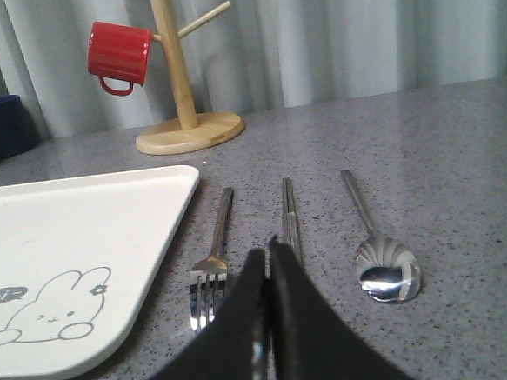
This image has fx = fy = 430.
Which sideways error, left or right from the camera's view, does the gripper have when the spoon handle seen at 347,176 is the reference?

Left

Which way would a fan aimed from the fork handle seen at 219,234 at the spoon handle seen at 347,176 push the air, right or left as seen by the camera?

Right

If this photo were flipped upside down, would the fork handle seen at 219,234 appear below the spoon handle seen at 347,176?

No

